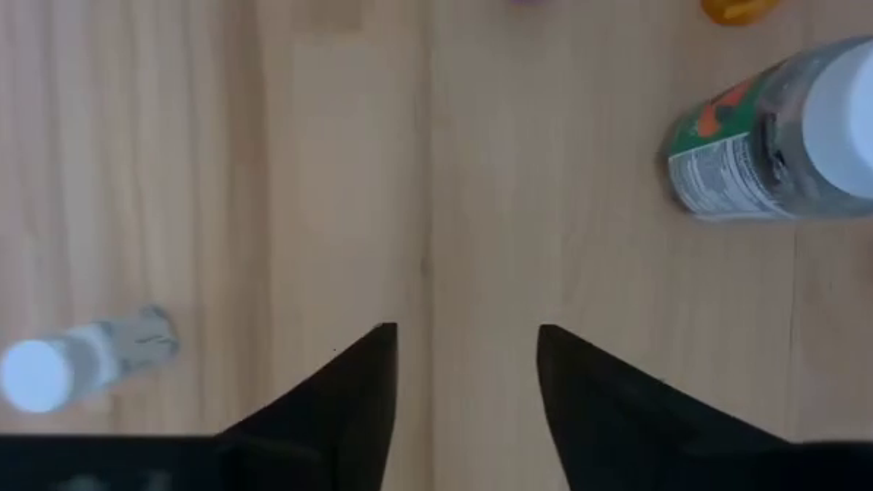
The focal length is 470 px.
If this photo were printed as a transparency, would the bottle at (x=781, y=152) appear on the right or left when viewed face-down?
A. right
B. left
B. left
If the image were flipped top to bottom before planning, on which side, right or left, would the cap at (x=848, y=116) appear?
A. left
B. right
B. right
